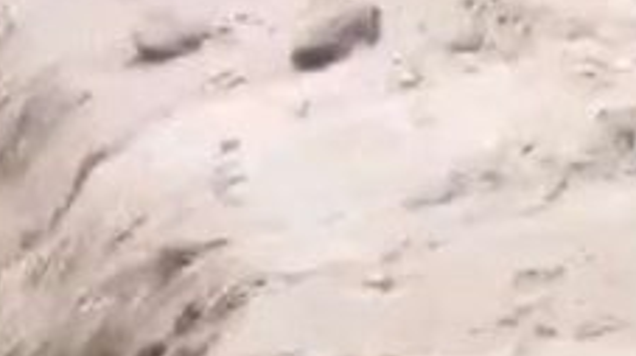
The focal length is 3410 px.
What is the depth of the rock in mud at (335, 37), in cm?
1414.1
